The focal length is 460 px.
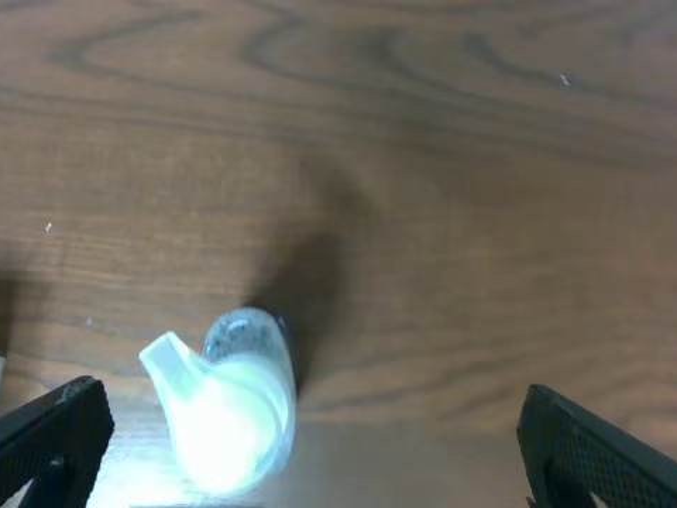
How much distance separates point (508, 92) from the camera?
34.6 cm

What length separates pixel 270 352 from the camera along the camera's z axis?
0.658 feet

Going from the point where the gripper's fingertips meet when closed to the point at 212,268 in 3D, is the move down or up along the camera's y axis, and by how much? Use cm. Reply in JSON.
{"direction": "up", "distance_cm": 2.4}

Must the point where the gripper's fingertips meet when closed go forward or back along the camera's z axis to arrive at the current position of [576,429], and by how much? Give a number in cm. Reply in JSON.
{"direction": "back", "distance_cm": 1.7}

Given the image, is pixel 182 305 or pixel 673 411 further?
pixel 673 411

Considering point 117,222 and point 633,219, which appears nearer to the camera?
point 117,222

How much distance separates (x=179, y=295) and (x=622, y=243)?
12.46 inches

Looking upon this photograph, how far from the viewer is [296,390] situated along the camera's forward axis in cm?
30.9

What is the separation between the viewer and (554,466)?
3.31 inches

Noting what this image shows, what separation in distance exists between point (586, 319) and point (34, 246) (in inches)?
15.31

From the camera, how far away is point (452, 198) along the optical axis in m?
0.33

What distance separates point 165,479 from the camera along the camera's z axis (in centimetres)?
29.4

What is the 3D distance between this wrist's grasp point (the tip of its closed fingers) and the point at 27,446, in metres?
0.05

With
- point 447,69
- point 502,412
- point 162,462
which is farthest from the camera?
point 447,69

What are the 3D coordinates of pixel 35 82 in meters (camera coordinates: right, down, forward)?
(-0.220, -0.125, 0.315)

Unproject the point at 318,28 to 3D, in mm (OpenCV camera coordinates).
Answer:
(-16, -167, 338)

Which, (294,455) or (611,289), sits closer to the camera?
(294,455)

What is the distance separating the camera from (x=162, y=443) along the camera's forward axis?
0.30 m

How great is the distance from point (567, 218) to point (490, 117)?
0.300 ft

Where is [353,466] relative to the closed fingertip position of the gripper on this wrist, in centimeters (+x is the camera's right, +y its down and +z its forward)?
(1.6, 10.7, 21.2)

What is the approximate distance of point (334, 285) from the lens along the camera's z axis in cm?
31.9

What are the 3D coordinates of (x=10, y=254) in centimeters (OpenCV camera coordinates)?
(-22.8, 0.0, 30.0)

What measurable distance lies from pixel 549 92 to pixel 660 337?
0.19m

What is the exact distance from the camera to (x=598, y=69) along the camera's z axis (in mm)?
355

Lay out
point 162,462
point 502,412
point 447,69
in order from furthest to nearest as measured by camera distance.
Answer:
1. point 447,69
2. point 502,412
3. point 162,462

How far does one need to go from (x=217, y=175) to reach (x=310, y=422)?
0.597ft

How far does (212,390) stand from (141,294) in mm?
186
